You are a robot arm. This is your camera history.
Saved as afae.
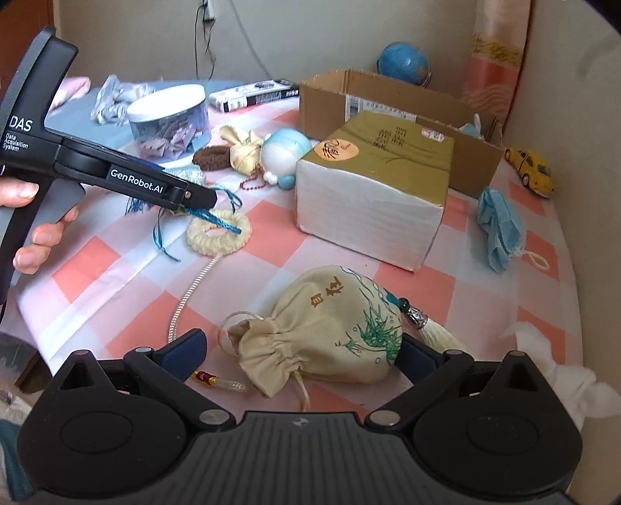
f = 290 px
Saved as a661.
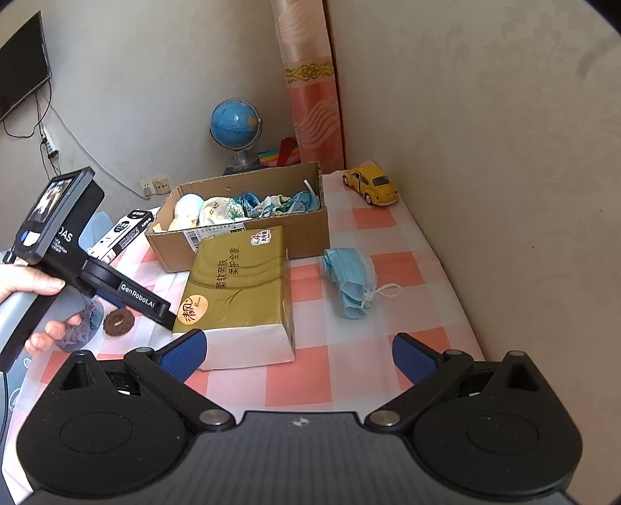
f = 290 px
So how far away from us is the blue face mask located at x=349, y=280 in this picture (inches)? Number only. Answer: 10.1
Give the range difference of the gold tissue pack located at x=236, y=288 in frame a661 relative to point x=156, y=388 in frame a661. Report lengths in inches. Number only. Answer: 7.0
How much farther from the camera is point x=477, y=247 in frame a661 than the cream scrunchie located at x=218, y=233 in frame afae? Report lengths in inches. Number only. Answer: 1.3
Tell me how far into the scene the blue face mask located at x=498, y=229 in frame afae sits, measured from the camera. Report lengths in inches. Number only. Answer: 7.0
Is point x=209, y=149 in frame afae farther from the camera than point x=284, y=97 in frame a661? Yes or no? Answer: No.
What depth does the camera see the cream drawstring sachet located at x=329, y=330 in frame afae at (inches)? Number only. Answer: 4.7
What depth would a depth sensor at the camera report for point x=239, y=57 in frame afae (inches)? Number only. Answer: 49.3
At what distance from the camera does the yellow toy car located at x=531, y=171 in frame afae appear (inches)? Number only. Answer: 10.9
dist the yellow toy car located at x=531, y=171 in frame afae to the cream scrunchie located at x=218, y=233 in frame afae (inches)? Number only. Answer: 15.3
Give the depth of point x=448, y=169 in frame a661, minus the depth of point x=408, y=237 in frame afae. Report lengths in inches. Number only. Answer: 3.5
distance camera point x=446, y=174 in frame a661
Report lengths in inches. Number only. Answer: 10.5
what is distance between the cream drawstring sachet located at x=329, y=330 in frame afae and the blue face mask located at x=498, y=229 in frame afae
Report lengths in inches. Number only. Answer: 6.2
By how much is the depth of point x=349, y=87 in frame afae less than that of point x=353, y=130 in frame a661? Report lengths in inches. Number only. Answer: 13.2
